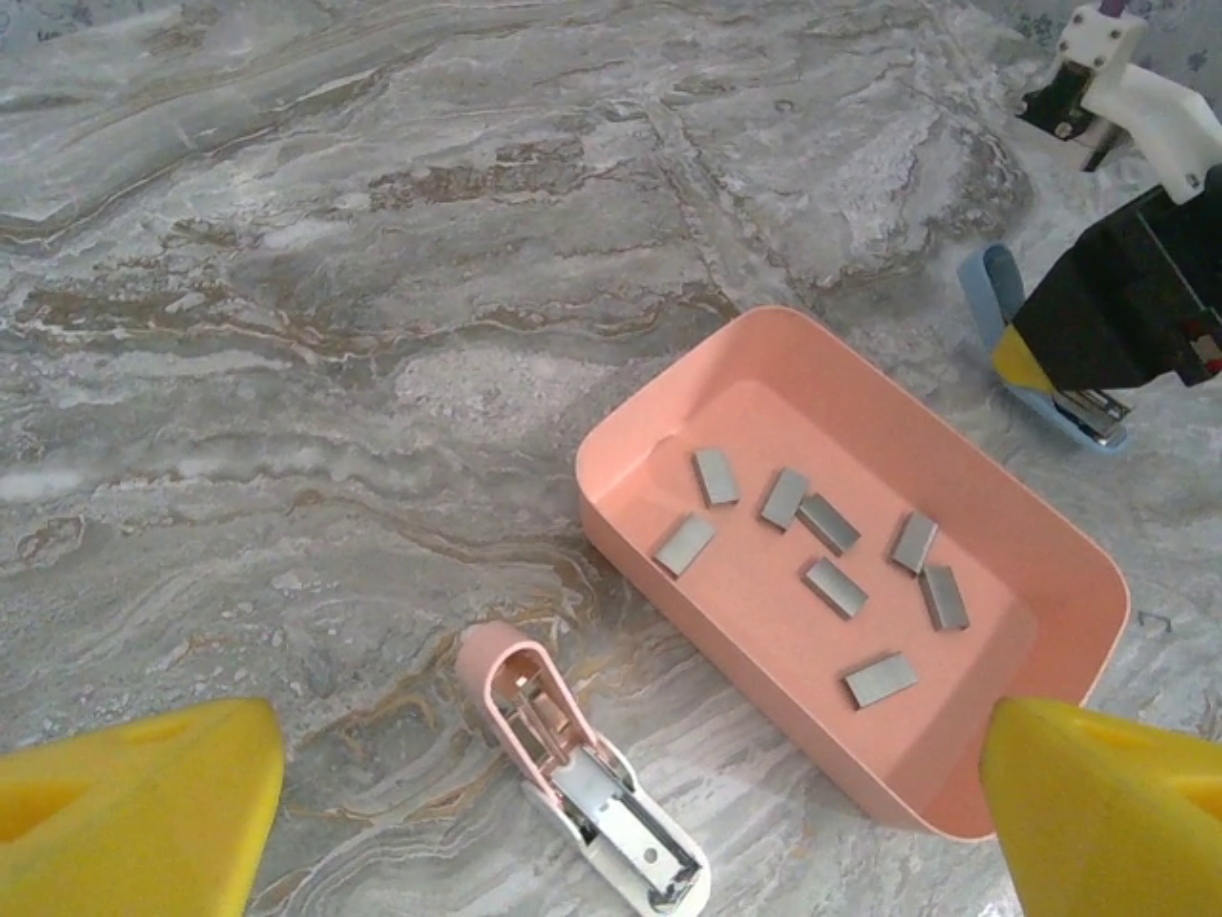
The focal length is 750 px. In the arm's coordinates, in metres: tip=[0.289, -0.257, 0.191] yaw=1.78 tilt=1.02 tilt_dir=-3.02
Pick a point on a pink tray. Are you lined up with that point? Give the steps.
Pink tray: at (860, 430)
Where the gripper would land if lowered straight down: (555, 862)
Gap right in the picture ≈ 0.124 m
Gap up in the picture ≈ 0.168 m
Picture right, in the arm's axes = (cos(yaw), sin(yaw)) = (cos(1.78), sin(1.78)) = (-0.208, 0.978)
Picture up, in the arm's axes = (-sin(yaw), cos(yaw)) = (-0.978, -0.208)
Move = gap right · picture right + gap up · picture up = 0.124 · (-0.208, 0.978) + 0.168 · (-0.978, -0.208) = (-0.190, 0.086) m
New position = tip + move = (0.289, -0.257) + (-0.190, 0.086) = (0.099, -0.171) m
Length of the move = √((-0.190)² + 0.086²) = 0.209 m
Lined up (within 0.02 m)? 0.209 ≥ 0.02, so no
